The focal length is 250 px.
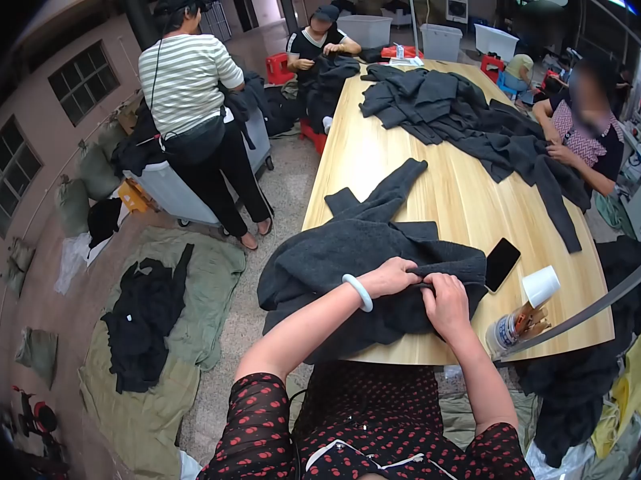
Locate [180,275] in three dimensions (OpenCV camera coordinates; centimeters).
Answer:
(-94.4, 23.1, 146.7)

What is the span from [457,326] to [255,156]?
1.705m

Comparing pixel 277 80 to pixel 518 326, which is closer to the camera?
pixel 518 326

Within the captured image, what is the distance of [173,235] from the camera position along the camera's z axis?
5.692ft

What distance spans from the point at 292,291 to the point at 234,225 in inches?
38.51

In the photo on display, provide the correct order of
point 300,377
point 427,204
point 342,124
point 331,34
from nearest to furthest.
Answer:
point 427,204, point 342,124, point 300,377, point 331,34

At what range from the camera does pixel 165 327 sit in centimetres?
120.8

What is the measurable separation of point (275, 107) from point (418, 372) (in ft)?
7.496

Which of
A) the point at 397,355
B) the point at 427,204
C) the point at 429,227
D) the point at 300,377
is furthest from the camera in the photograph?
the point at 300,377

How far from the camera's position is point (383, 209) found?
57.2 centimetres

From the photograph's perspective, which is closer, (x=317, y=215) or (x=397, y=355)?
(x=397, y=355)

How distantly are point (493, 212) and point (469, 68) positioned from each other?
133.4 cm

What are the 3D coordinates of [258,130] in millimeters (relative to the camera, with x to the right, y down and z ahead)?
(-442, -774, 1596)

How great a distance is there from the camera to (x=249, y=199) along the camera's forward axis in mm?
1320

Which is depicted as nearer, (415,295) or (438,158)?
(415,295)

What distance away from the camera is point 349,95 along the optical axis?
105.9 centimetres

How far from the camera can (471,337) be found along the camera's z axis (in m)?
0.311

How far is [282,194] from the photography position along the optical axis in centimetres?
174.9

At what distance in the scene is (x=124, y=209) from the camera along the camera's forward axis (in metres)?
2.050

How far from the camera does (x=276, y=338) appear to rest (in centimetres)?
30.4

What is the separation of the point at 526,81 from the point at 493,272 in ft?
8.653

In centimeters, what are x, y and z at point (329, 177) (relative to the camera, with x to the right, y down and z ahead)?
(2.8, -19.4, 75.6)

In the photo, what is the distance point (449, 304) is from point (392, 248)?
0.623 ft
